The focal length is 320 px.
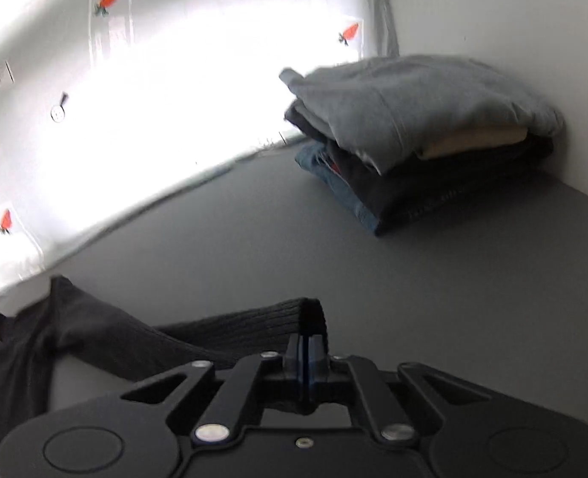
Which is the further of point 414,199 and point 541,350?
point 414,199

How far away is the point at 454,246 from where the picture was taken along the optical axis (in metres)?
0.322

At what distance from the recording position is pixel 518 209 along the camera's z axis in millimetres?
341

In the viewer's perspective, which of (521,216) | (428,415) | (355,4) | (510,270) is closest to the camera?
(428,415)

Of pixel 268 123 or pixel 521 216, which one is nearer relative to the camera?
pixel 521 216

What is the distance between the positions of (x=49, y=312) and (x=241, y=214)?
0.355 meters

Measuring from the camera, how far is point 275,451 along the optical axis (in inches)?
1.91

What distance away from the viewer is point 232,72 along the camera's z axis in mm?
524

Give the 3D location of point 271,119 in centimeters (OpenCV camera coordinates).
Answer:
(-4.8, -24.6, 61.7)

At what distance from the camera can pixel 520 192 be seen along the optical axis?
0.367 meters

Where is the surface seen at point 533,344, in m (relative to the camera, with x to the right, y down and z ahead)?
(0.206, 0.087, 0.204)

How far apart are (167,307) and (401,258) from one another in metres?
0.278

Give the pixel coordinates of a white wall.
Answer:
(514, 19)

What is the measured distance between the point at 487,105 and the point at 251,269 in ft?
1.058

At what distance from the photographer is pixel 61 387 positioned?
28.4cm

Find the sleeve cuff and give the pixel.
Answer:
[288, 317]

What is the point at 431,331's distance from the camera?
9.80 inches

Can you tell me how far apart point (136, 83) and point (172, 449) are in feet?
1.858

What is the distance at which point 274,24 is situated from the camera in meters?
0.505
